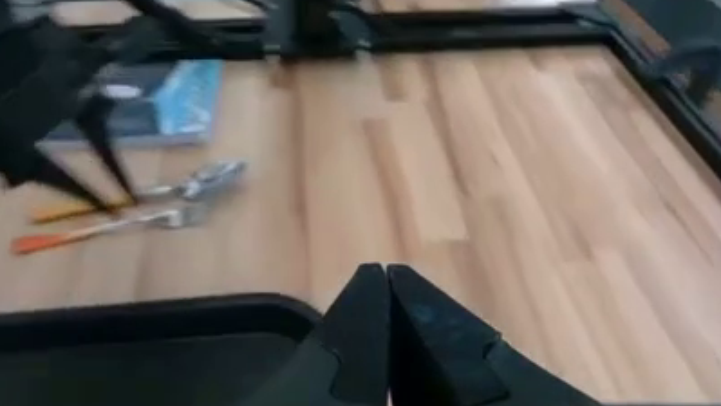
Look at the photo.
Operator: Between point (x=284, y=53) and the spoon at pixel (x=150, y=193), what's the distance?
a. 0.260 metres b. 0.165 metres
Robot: a. 0.260 metres
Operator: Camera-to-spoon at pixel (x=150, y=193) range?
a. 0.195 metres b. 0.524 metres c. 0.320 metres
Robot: b. 0.524 metres
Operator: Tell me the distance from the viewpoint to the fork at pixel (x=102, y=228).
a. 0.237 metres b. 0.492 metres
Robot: b. 0.492 metres
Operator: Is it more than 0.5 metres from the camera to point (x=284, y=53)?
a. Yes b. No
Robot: a. Yes
